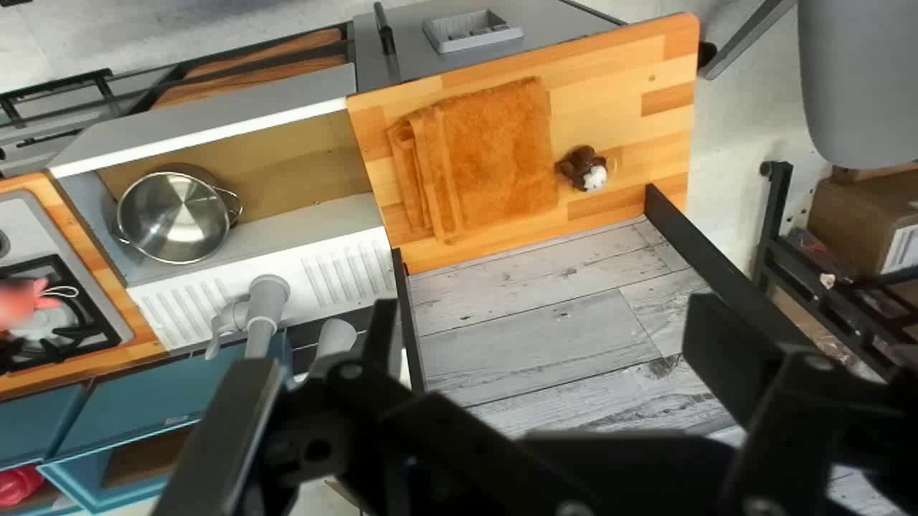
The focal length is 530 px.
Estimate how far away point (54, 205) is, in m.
0.57
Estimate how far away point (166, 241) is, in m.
0.66
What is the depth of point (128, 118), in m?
0.65
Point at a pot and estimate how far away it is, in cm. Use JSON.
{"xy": [173, 216], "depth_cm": 65.8}
